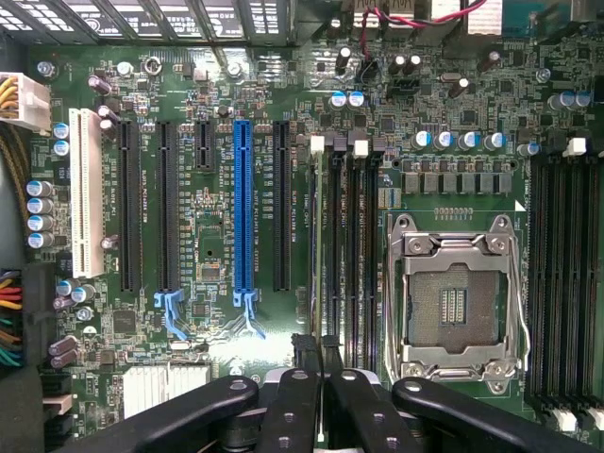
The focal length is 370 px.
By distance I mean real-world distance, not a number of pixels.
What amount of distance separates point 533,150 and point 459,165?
40mm

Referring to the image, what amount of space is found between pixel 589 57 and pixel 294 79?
16.6cm

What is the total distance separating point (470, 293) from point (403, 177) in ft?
0.25

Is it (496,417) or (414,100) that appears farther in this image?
(414,100)

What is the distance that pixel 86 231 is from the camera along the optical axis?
18.8 cm

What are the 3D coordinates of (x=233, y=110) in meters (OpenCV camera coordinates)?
(-0.037, -0.065, 0.201)

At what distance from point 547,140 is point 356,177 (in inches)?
4.23

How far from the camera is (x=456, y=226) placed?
0.679 ft

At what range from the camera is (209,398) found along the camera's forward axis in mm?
92

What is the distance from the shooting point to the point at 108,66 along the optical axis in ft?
0.65

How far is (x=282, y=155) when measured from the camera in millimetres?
198

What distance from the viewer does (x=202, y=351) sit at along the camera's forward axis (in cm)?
20.5

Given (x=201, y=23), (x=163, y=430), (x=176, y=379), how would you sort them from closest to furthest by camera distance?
(x=163, y=430) < (x=201, y=23) < (x=176, y=379)

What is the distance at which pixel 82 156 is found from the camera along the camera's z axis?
0.605 ft

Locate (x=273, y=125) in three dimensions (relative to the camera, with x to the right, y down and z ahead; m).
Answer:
(-0.015, -0.055, 0.195)

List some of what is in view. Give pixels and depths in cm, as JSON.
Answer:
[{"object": "silver CPU socket", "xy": [453, 301], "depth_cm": 20.6}]

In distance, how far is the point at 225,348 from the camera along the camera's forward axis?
0.21 meters

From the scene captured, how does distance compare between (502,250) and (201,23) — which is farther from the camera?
(502,250)
